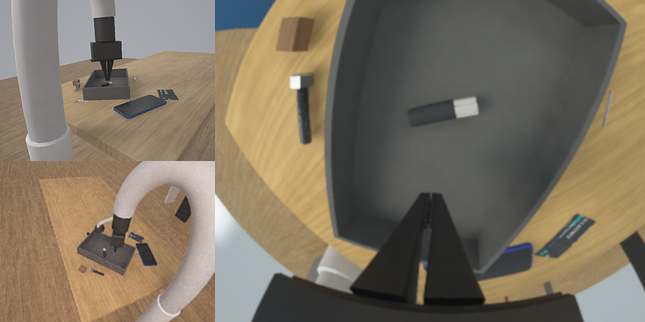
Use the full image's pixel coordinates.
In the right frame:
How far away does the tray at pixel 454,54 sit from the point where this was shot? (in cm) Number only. 11.2
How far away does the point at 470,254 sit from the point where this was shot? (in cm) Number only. 17.6
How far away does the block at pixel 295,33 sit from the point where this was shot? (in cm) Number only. 9.3
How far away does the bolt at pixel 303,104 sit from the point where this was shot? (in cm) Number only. 12.7
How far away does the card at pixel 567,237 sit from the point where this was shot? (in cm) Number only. 18.8
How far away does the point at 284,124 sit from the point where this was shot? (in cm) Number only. 15.1
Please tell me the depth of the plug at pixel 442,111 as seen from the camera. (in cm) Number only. 12.0
